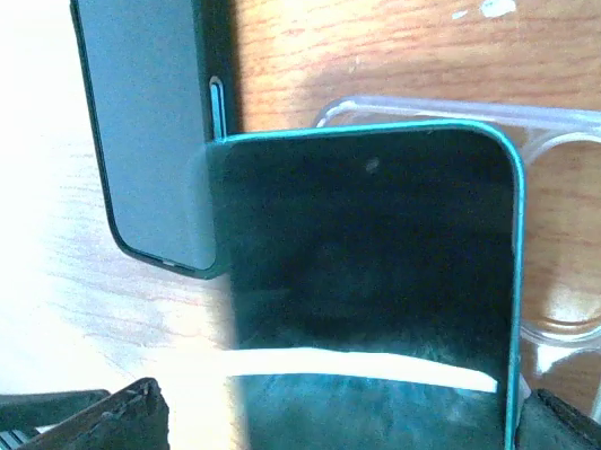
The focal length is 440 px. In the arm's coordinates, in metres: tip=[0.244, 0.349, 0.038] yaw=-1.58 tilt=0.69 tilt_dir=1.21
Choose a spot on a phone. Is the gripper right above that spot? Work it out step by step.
Phone: pixel (154, 45)
Spot straight below the gripper: (393, 366)
Gap right in the image ≈ -0.082 m
Gap up in the image ≈ 0.083 m
Image right, in the arm's axes = (cos(yaw), sin(yaw)) = (cos(-1.58), sin(-1.58)) = (-0.009, -1.000)
Image up, in the arm's axes = (-sin(yaw), cos(yaw)) = (1.000, -0.009)
Move = gap right * image right + gap up * image up = -0.082 * (-0.009, -1.000) + 0.083 * (1.000, -0.009) = (0.084, 0.081) m
Target = tip + move = (0.244, 0.349) + (0.084, 0.081) = (0.328, 0.430) m
Distance to move = sqrt(0.084^2 + 0.081^2) = 0.117 m
Lined up (within 0.02 m)? 0.117 >= 0.02, so no
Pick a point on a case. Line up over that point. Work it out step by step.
Case: pixel (538, 130)
Spot straight below the gripper: (393, 366)
Gap right in the image ≈ 0.027 m
Gap up in the image ≈ 0.056 m
Image right, in the arm's axes = (cos(yaw), sin(yaw)) = (cos(-1.58), sin(-1.58)) = (-0.009, -1.000)
Image up, in the arm's axes = (-sin(yaw), cos(yaw)) = (1.000, -0.009)
Move = gap right * image right + gap up * image up = 0.027 * (-0.009, -1.000) + 0.056 * (1.000, -0.009) = (0.056, -0.028) m
Target = tip + move = (0.244, 0.349) + (0.056, -0.028) = (0.300, 0.321) m
Distance to move = sqrt(0.056^2 + (-0.028)^2) = 0.063 m
Already lined up (within 0.02 m)? 0.063 >= 0.02, so no
